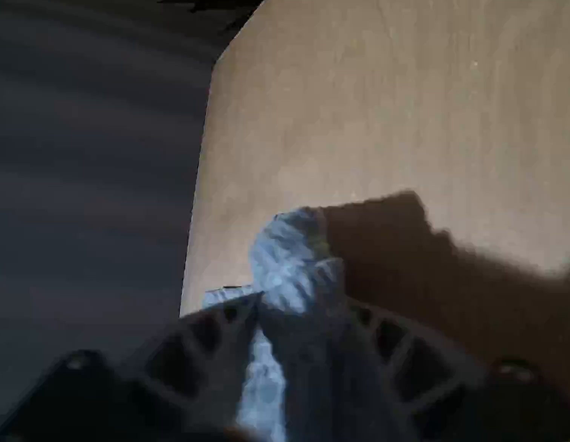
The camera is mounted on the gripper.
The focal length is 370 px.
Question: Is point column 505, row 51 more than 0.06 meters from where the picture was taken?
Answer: yes

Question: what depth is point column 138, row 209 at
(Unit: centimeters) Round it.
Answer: roughly 86 centimeters

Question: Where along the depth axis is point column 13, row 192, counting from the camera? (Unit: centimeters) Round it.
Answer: roughly 74 centimeters

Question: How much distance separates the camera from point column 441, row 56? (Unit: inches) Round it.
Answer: roughly 5 inches

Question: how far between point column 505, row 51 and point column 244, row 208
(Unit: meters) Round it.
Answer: roughly 0.22 meters

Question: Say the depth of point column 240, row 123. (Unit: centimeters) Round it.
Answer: roughly 33 centimeters

